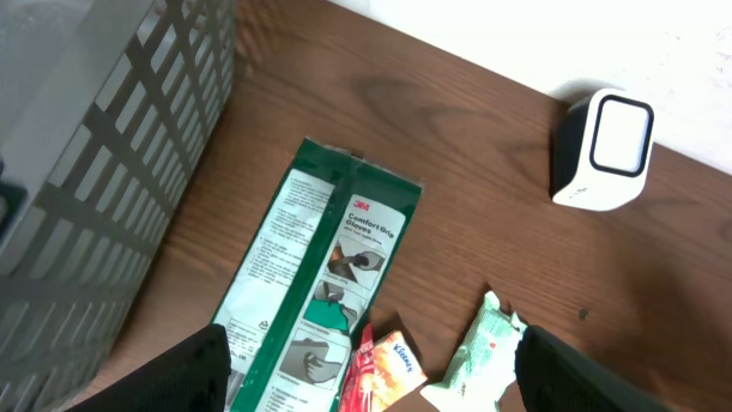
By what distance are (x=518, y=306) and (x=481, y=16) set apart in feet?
1.087

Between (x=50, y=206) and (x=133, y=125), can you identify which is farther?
(x=133, y=125)

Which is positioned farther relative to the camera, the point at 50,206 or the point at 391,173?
the point at 391,173

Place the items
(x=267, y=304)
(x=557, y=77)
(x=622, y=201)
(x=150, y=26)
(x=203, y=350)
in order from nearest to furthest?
(x=203, y=350)
(x=150, y=26)
(x=267, y=304)
(x=622, y=201)
(x=557, y=77)

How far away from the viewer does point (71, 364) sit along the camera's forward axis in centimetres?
23.3

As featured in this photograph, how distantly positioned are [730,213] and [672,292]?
167 mm

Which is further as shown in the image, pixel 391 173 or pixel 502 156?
pixel 502 156

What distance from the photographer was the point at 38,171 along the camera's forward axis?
12.4 centimetres

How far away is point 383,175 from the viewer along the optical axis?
0.425 metres

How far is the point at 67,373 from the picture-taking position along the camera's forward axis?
23.4cm

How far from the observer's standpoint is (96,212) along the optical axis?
0.620 feet

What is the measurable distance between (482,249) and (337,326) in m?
0.190

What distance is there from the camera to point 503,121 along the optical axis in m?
0.492

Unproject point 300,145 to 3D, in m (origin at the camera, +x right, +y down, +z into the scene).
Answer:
(-0.072, -0.066, 0.427)

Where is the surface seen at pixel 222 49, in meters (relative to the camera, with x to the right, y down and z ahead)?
(-0.111, -0.121, 0.302)

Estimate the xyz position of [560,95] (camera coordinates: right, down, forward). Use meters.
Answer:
(0.260, -0.148, 0.516)

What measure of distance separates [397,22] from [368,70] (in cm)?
7.9

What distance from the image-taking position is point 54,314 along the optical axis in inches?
7.34

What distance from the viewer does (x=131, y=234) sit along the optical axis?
0.824 feet

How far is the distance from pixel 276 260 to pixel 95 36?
265 millimetres

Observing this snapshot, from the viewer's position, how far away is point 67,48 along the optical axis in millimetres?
131

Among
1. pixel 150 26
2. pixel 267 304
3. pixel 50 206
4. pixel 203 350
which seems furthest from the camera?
pixel 267 304

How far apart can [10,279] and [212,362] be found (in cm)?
10.6
